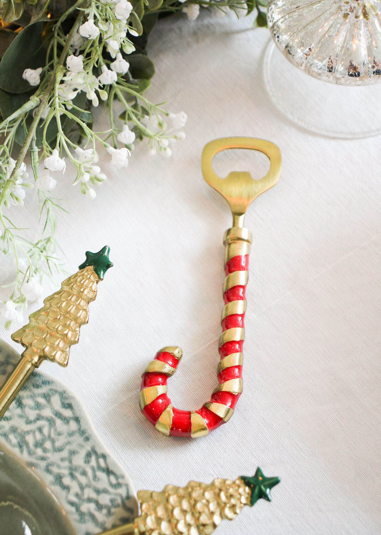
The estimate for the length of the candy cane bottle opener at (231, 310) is 6.3 inches.
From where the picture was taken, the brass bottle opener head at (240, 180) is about 15.5 inches away.
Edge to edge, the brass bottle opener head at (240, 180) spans 1.8 inches.
